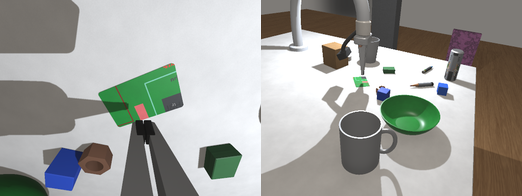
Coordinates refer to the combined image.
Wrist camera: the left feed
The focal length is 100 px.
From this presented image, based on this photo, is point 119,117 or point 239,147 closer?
point 119,117

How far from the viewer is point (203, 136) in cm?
14.0

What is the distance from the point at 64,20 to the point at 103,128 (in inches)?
4.75

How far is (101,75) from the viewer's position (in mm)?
103

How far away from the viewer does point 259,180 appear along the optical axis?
0.19 meters

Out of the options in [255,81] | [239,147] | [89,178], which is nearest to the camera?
[255,81]

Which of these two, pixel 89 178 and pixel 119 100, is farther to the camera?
pixel 89 178

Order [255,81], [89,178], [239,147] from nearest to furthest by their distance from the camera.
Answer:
[255,81]
[239,147]
[89,178]

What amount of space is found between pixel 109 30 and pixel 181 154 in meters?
0.19

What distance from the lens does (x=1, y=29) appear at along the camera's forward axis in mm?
85

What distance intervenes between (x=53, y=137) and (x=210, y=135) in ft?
0.73

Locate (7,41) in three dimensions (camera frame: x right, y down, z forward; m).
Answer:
(-0.110, -0.051, 0.089)

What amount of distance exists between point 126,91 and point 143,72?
0.03m

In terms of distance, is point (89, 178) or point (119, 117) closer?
point (119, 117)

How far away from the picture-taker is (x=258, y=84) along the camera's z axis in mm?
105

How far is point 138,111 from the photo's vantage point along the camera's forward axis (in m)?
0.12

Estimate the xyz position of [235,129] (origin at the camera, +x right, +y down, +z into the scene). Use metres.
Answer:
(0.143, 0.043, 0.134)

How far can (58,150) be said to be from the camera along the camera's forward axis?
0.16m

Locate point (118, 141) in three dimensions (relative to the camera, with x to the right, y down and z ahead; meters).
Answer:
(-0.018, 0.062, 0.146)

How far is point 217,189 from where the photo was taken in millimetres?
208

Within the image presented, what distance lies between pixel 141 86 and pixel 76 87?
0.232 feet

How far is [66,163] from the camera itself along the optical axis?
0.14m

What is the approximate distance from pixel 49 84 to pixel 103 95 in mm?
58
